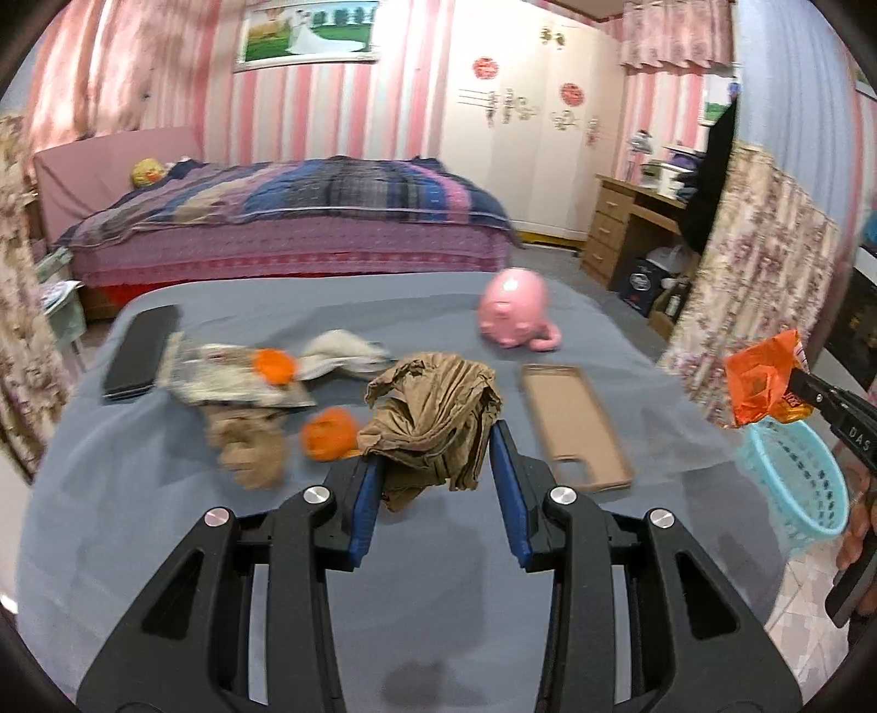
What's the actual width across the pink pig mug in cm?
7.6

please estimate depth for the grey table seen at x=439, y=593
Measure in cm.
15.9

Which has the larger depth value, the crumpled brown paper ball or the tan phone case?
tan phone case

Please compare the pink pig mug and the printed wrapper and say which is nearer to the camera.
printed wrapper

